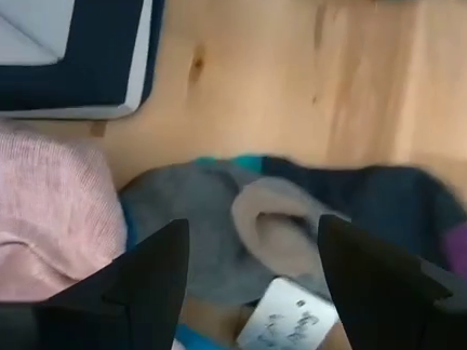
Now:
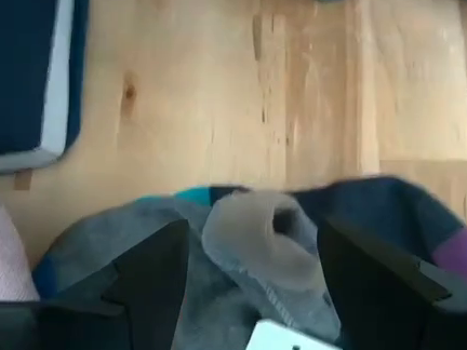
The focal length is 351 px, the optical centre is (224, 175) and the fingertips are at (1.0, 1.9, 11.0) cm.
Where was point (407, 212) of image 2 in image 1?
[425, 201]
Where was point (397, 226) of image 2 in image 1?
[415, 210]
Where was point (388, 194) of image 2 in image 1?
[412, 184]
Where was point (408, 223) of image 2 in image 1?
[424, 210]
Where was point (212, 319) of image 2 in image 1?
[242, 270]
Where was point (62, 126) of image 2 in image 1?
[139, 87]
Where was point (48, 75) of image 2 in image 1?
[135, 42]
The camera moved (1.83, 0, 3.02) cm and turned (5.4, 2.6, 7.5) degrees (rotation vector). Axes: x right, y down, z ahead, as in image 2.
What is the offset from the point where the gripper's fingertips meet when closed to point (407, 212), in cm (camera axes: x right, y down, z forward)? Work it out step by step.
In image 1: (425, 201)
Lens distortion: small
With the camera's turn undone = (425, 201) rotated by (-5.4, -2.6, -7.5) degrees = (410, 208)
Shift in y = 208 - 212 = -4 px, too small to triangulate
Depth by eye ≈ 15.0 cm
Right of the camera = (x - centre x) × depth / focal length = (407 - 224) × 15.0 / 351 = 7.8 cm
Down from the camera = (y - centre y) × depth / focal length = (212 - 175) × 15.0 / 351 = 1.6 cm
From the fingertips = (right, down, depth) - fingertips = (7.8, 1.6, 15.0) - (1.0, 1.9, 11.0) = (6.8, -0.3, 4.0) cm
Between the fingers? no
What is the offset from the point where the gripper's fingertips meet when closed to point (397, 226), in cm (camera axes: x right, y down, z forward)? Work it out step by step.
In image 1: (415, 210)
Lens distortion: small
With the camera's turn undone = (415, 210) rotated by (-5.4, -2.6, -7.5) degrees = (402, 218)
Shift in y = 218 - 226 = -8 px, too small to triangulate
Depth by eye ≈ 15.0 cm
Right of the camera = (x - centre x) × depth / focal length = (397 - 224) × 15.0 / 351 = 7.4 cm
Down from the camera = (y - centre y) × depth / focal length = (226 - 175) × 15.0 / 351 = 2.2 cm
From the fingertips = (right, down, depth) - fingertips = (7.4, 2.2, 15.0) - (1.0, 1.9, 11.0) = (6.4, 0.3, 4.0) cm
Between the fingers? no
